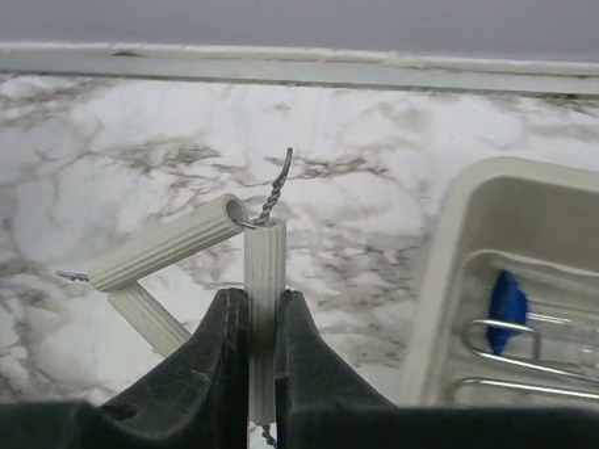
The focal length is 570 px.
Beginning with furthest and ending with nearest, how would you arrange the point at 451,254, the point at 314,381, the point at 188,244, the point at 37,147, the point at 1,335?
1. the point at 37,147
2. the point at 1,335
3. the point at 451,254
4. the point at 188,244
5. the point at 314,381

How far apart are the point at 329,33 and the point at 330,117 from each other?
2.92 inches

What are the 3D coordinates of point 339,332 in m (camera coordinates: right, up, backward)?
(0.029, -0.080, -0.422)

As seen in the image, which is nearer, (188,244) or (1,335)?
(188,244)

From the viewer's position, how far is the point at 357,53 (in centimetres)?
50.2

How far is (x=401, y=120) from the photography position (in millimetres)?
474

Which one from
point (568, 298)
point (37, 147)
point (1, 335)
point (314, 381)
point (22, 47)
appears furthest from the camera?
point (22, 47)

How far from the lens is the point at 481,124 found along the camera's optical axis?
18.11 inches

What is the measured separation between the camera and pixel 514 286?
1.209 feet

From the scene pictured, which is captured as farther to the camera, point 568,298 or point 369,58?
point 369,58

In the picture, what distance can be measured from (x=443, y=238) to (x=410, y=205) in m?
0.16

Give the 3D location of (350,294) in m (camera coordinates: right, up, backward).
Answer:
(0.038, -0.053, -0.431)

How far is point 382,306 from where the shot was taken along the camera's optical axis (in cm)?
42.3

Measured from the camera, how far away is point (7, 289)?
1.585ft

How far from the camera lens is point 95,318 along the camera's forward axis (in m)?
0.46

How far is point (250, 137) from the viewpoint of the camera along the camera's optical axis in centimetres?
49.3

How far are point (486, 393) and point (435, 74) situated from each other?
0.854 ft

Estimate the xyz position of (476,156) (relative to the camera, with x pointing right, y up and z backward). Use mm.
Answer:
(139, 53, -451)

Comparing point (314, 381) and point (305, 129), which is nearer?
point (314, 381)

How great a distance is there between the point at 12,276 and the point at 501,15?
1.493 ft

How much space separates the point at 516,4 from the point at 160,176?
315 millimetres

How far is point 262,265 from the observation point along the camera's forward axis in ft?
0.43
